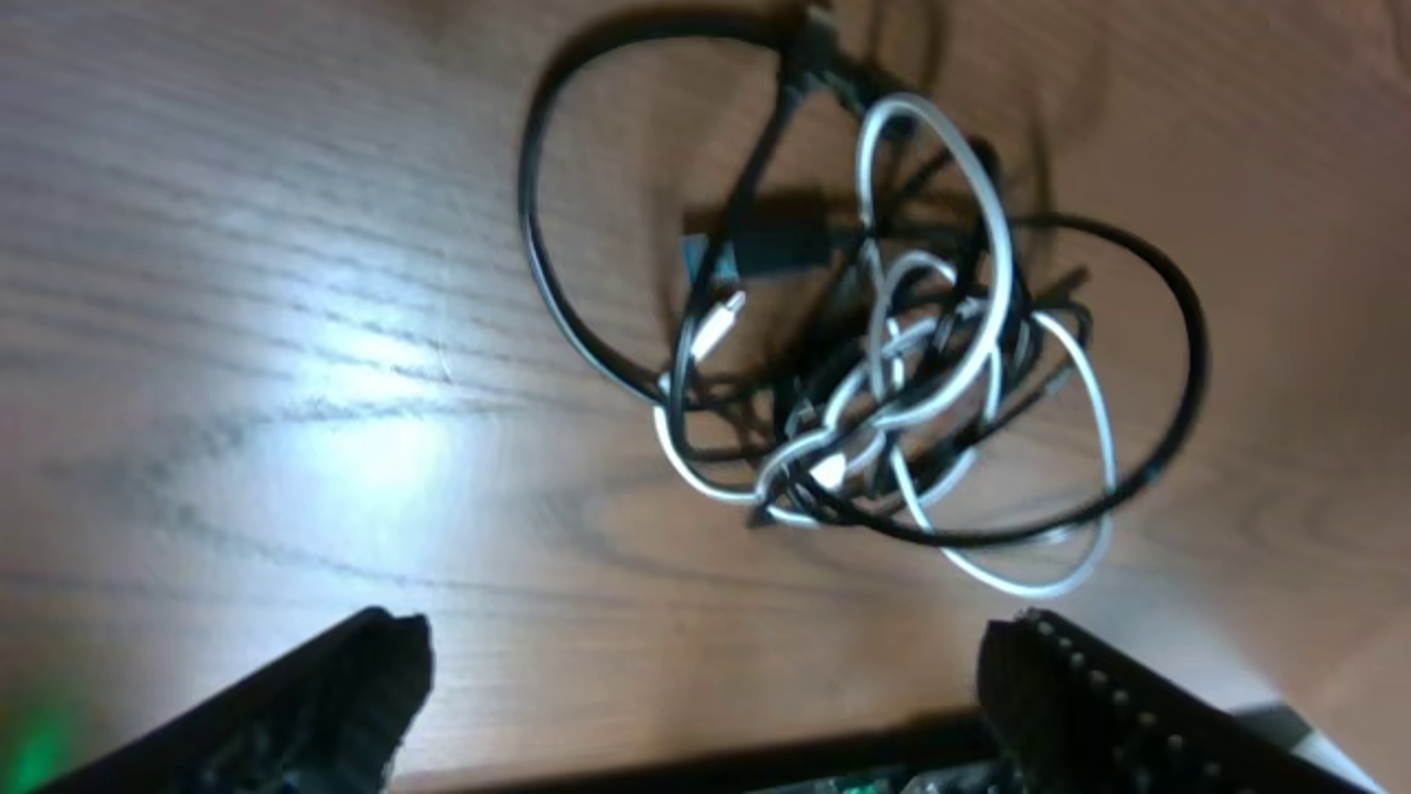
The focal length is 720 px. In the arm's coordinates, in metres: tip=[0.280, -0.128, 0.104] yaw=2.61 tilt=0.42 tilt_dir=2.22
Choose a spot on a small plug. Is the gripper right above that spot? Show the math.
Small plug: pixel (739, 254)
Where the gripper would land: (536, 287)
Gap right in the image ≈ 0.055 m
Gap up in the image ≈ 0.002 m
Image right, in the arm's axes = (cos(yaw), sin(yaw)) = (cos(2.61), sin(2.61)) = (-0.862, 0.507)
Image up, in the arm's axes = (-sin(yaw), cos(yaw)) = (-0.507, -0.862)
Move = gap right · image right + gap up · image up = 0.055 · (-0.862, 0.507) + 0.002 · (-0.507, -0.862) = (-0.048, 0.026) m
New position = tip + move = (0.280, -0.128) + (-0.048, 0.026) = (0.232, -0.102) m
Length of the move = √((-0.048)² + 0.026²) = 0.055 m
Lined up (within 0.02 m)? 0.055 ≥ 0.02, so no
